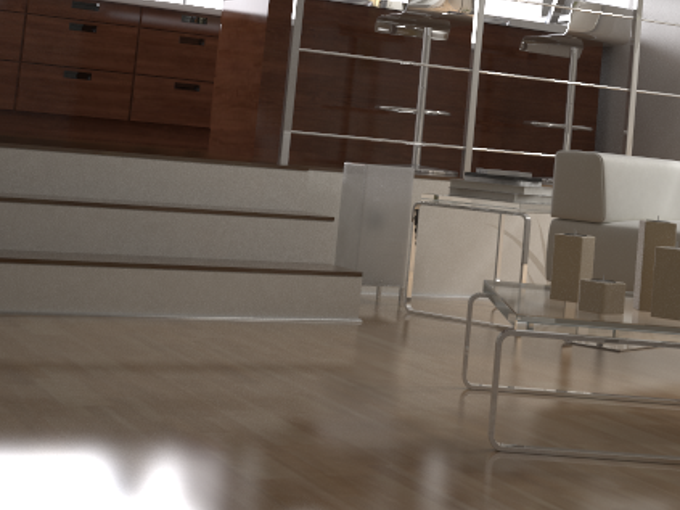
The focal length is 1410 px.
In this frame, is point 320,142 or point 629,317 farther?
point 320,142

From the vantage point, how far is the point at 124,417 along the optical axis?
2727 millimetres

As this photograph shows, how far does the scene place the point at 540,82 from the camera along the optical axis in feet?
22.9

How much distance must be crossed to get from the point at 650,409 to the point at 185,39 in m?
5.23

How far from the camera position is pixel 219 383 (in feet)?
10.4

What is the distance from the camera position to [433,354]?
3.85m

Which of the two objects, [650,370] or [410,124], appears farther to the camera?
[410,124]

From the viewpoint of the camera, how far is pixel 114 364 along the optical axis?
10.9 feet

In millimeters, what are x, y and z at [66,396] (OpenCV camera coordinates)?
(-526, 265, 2888)

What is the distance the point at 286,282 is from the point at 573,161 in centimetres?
93

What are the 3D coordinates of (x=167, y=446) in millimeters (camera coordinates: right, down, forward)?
(-286, 315, 2509)

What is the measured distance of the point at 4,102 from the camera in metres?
7.61

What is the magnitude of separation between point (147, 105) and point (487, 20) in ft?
6.99

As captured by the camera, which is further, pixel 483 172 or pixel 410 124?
pixel 410 124

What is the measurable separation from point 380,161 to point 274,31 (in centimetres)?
81

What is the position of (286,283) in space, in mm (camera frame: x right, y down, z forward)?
(-156, 80, 4340)

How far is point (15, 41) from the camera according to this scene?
7.59 meters

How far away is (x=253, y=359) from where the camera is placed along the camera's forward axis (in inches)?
139

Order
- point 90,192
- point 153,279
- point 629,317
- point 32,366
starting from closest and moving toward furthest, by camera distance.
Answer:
point 629,317 < point 32,366 < point 153,279 < point 90,192

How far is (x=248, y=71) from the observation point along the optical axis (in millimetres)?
6534

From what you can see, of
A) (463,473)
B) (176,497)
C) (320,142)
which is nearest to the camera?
(176,497)

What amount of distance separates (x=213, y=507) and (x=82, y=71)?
5911mm

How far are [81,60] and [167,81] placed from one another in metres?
0.50
